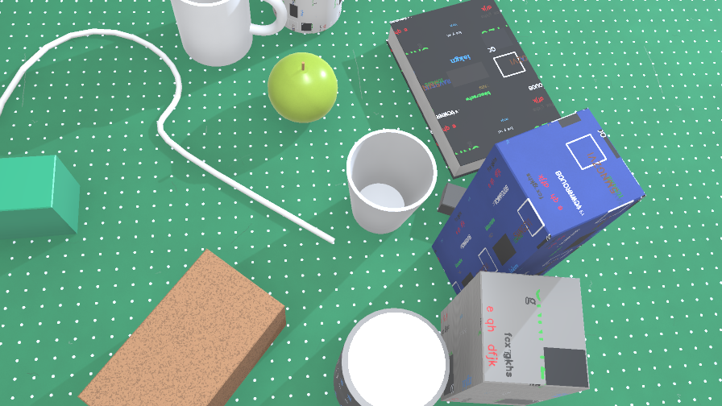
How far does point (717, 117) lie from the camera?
0.66 metres

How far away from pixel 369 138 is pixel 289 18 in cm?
18.8

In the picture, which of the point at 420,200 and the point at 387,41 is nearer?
the point at 420,200

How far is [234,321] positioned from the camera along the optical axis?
45.8 cm

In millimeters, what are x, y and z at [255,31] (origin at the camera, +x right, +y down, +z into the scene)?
(-105, -169, 615)

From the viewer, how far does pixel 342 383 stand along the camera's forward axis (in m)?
0.43

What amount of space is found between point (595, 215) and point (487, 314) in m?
0.10

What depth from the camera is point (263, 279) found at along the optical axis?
0.54m

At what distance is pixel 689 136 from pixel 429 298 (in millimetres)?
331

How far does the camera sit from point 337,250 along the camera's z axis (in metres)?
0.56

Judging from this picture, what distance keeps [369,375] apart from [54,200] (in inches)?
11.23

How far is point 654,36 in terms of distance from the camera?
27.23 inches

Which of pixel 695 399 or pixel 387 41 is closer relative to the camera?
pixel 695 399

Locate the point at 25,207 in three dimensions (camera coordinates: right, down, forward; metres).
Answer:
(-0.261, 0.003, 0.485)

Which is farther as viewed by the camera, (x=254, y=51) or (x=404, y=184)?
(x=254, y=51)

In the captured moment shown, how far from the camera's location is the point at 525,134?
0.39m

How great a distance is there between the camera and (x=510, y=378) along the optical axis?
402mm

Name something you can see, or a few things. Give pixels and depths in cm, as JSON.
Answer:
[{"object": "box", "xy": [537, 201], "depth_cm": 37.4}, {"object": "can", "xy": [392, 362], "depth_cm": 41.8}]
